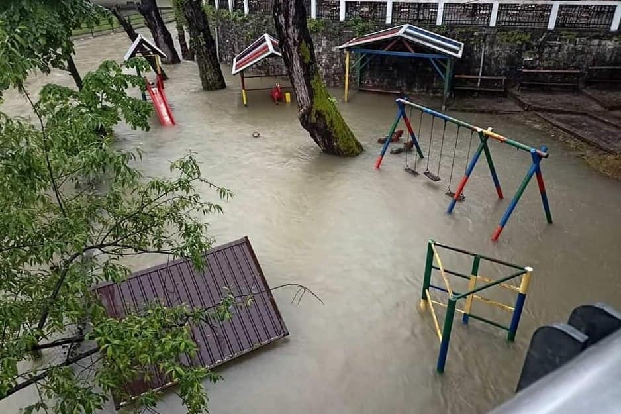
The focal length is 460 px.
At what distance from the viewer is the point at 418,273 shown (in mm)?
6344

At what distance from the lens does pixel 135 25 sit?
89.1 ft

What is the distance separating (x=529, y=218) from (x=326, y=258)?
3.45 m

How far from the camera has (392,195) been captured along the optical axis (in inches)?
326

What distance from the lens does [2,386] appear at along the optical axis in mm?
2135

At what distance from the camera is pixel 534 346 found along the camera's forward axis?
87 centimetres

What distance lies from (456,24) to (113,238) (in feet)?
40.7

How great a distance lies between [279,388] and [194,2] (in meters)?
12.6

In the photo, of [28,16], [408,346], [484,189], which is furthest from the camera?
[484,189]

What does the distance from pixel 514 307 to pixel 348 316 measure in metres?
1.91

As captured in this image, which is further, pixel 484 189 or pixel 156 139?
pixel 156 139

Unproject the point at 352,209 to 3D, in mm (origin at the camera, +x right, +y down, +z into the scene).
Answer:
(727, 46, 7891)

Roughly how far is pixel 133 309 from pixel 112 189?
1.23m

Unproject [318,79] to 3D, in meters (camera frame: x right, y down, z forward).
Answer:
(0.17, -2.63, 9.39)

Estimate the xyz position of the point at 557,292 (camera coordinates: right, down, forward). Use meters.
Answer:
(3.21, 1.11, 5.92)

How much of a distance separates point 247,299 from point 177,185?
1.00 m

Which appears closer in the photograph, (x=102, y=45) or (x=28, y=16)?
(x=28, y=16)

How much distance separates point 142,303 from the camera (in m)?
5.05

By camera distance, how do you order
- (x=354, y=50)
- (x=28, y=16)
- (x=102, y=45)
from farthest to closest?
(x=102, y=45) → (x=354, y=50) → (x=28, y=16)

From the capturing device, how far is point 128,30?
49.7ft

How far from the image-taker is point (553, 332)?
82cm

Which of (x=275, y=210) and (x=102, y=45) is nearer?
(x=275, y=210)

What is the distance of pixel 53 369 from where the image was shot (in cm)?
256
